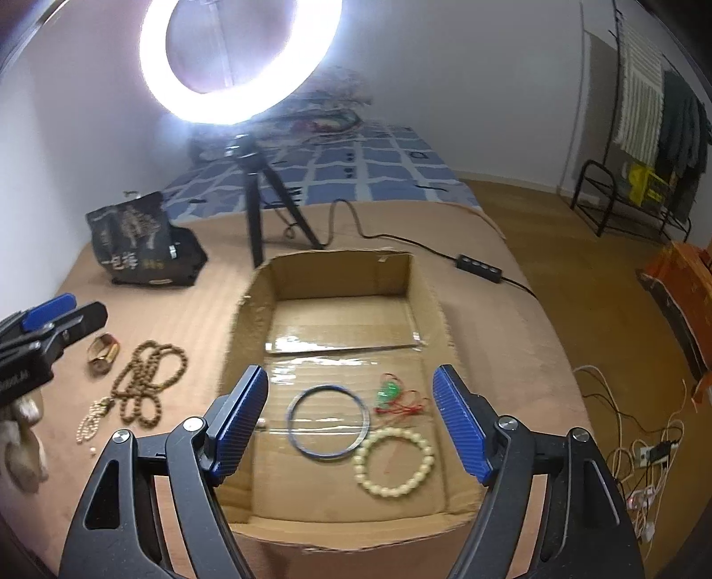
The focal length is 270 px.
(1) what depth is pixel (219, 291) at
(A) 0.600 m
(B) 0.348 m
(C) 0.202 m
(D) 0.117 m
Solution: (B)
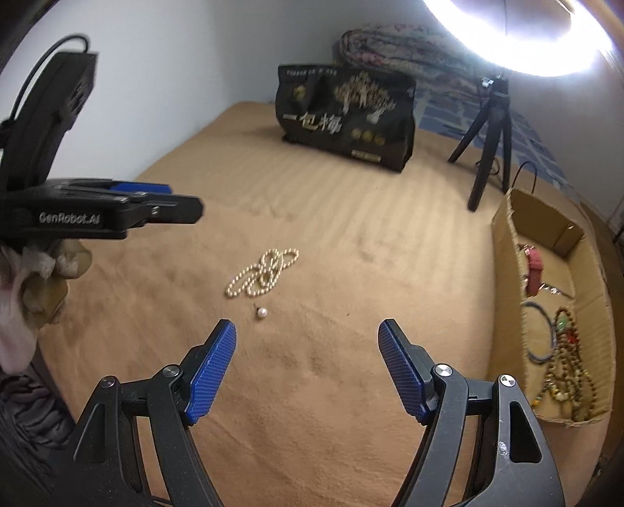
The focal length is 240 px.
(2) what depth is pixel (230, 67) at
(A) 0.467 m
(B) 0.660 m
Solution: (A)
